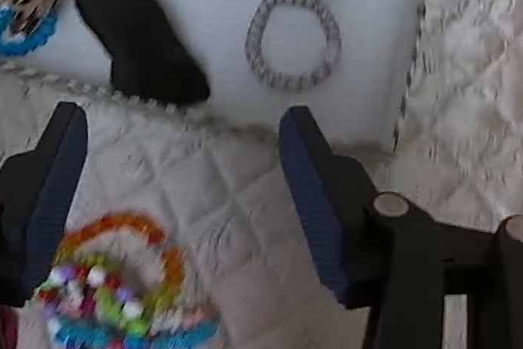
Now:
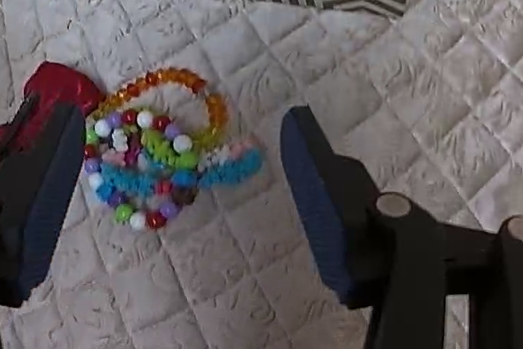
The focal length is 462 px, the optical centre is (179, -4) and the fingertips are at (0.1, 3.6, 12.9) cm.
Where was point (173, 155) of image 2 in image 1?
[124, 319]
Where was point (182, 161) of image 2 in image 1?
[133, 326]
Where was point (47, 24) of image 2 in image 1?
[8, 138]
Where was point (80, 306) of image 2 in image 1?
out of view
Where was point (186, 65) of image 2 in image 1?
[144, 207]
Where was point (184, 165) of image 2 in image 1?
[135, 331]
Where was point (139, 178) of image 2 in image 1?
[94, 332]
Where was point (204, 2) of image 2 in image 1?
[165, 131]
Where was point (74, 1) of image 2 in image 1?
[33, 113]
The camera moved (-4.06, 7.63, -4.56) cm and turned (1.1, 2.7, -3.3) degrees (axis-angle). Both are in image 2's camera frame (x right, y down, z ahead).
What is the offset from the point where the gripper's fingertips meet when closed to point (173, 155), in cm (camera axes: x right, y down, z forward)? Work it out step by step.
Same point in image 1: (124, 319)
Lens distortion: too large to triangulate
Estimated depth ≈ 22.3 cm
Right of the camera ≈ -0.3 cm
Down from the camera ≈ 8.0 cm
From the fingertips = (right, down, depth) - fingertips = (-0.3, 8.0, 22.3) - (0.1, 3.6, 12.9) = (-0.4, 4.4, 9.4) cm
Is that point where the fingertips would close? no
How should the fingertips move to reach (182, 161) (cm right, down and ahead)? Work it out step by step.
Same point in image 1: (133, 326)
Lens distortion: too large to triangulate
Estimated depth ≈ 21.7 cm
Right of the camera ≈ 0.1 cm
Down from the camera ≈ 8.1 cm
From the fingertips = (right, down, depth) - fingertips = (0.1, 8.1, 21.7) - (0.1, 3.6, 12.9) = (0.0, 4.5, 8.8) cm
Is that point where the fingertips would close? no
